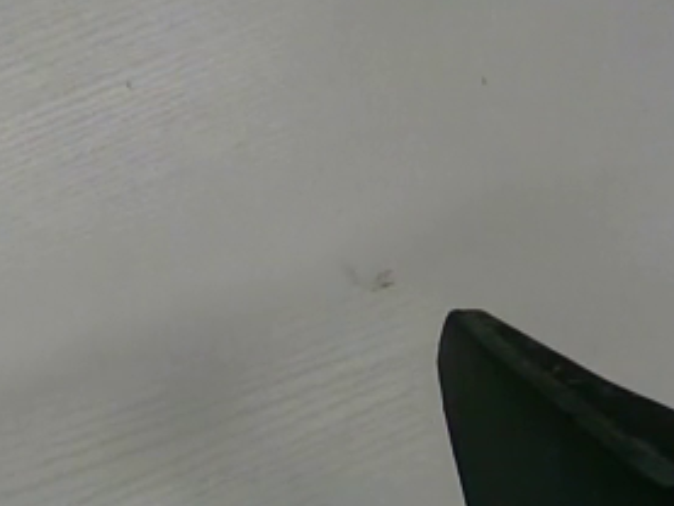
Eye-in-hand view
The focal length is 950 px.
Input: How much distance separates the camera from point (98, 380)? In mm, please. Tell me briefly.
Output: About 347 millimetres from the camera.
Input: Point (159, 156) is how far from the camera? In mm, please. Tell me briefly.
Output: Depth: 349 millimetres.
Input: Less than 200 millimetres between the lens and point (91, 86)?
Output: No.
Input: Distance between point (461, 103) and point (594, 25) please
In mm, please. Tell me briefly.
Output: Around 60 millimetres.
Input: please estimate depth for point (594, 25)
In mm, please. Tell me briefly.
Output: Looks like 377 millimetres.
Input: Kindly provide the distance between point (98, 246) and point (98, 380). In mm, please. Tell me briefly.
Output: Approximately 50 millimetres.
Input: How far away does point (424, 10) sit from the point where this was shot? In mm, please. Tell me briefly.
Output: 365 millimetres from the camera.
